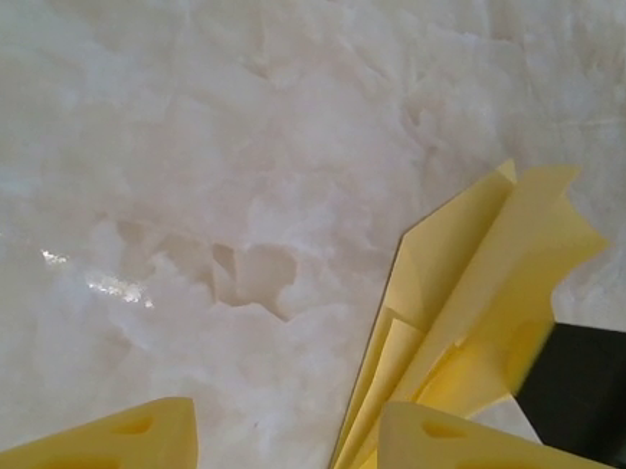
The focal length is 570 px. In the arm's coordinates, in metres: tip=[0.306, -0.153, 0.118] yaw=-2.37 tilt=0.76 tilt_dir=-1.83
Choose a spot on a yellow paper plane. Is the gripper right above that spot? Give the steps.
Yellow paper plane: pixel (464, 322)
Where the gripper would land: (72, 306)
Error right in the image ~ 0.171 m
Error up in the image ~ -0.028 m
Image right, in the arm's axes = (cos(yaw), sin(yaw)) = (cos(-2.37), sin(-2.37)) = (-0.717, -0.697)
Image up, in the arm's axes = (-sin(yaw), cos(yaw)) = (0.697, -0.717)
Move = error right * image right + error up * image up = 0.171 * (-0.717, -0.697) + (-0.028) * (0.697, -0.717) = (-0.142, -0.099) m
Target = tip + move = (0.306, -0.153) + (-0.142, -0.099) = (0.164, -0.252) m
Length of the move = sqrt((-0.142)**2 + (-0.099)**2) = 0.173 m
Lined up (within 0.02 m)? 0.173 >= 0.02, so no
